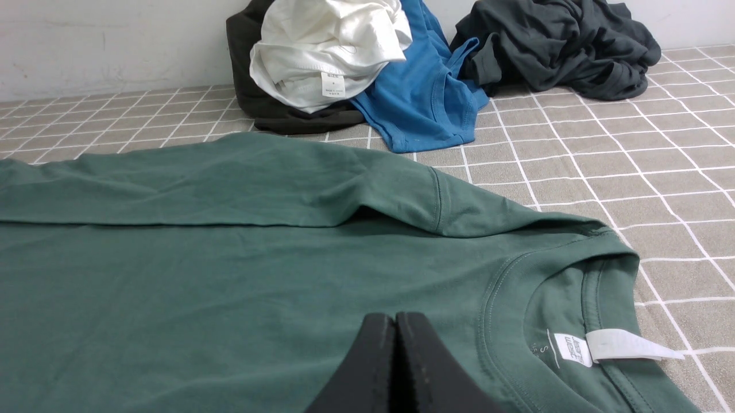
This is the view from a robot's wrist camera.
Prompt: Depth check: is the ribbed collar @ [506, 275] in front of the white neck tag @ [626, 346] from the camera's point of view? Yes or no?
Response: No.

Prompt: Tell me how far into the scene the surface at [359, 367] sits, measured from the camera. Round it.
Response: 9 cm.

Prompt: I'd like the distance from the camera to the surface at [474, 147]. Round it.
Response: 52 cm.

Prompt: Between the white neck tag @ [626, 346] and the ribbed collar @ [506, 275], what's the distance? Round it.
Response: 9 cm.

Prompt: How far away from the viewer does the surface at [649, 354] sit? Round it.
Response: 29 cm.

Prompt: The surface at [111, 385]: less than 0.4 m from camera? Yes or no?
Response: Yes.

